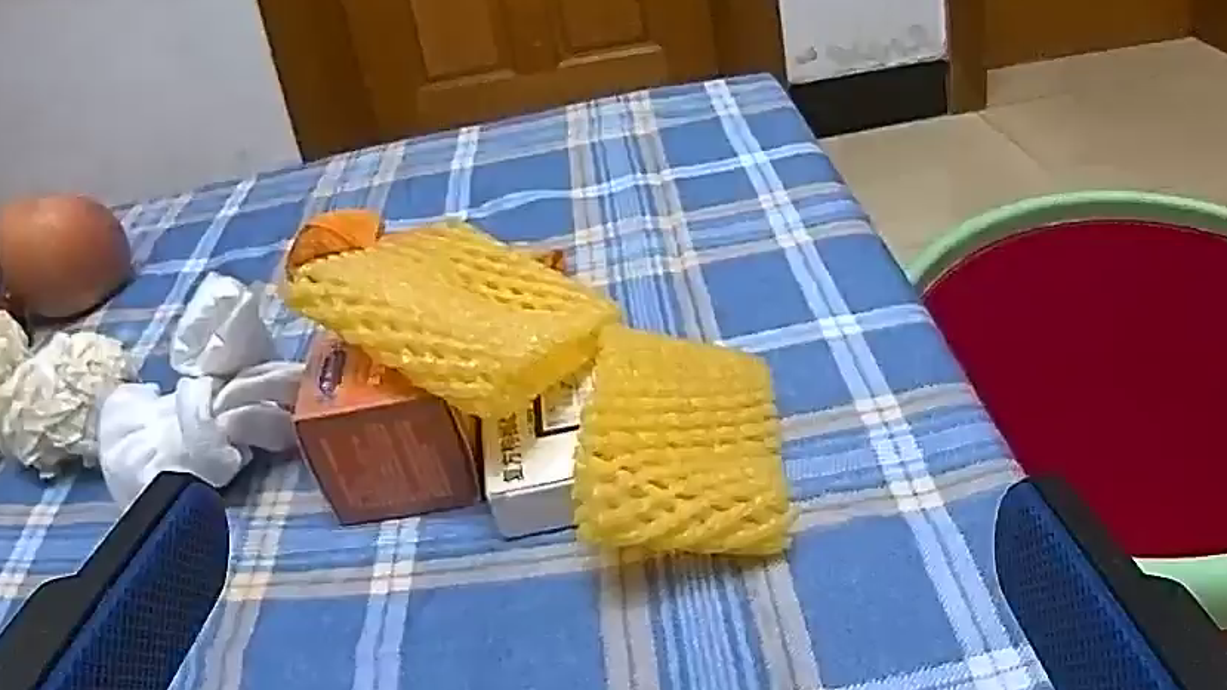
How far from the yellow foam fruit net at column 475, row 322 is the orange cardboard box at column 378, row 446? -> 4.6 cm
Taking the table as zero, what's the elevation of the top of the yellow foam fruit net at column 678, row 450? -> 3.5 cm
